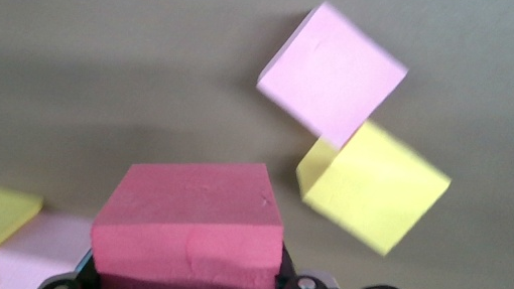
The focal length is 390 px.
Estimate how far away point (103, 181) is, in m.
0.31
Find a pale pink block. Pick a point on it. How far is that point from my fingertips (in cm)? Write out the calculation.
Where the fingertips would meet: pixel (194, 245), depth ≈ 16.4 cm
Pale pink block: pixel (331, 76), depth ≈ 22.2 cm
Forward = object depth − fingertip depth = 22.2 − 16.4 = 5.8 cm
Right of the fingertips ≈ 7.4 cm
Down from the fingertips ≈ -7.5 cm
Distance = √(forward² + right² + down²) = √(5.8² + 7.4² + (-7.5)²) = 12.0 cm
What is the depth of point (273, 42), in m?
0.28
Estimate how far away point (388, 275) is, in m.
0.30
